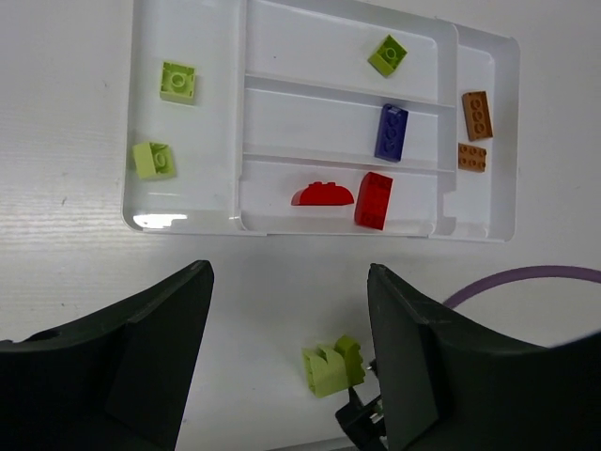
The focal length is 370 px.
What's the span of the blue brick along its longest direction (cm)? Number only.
7.0
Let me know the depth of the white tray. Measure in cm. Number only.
42.4
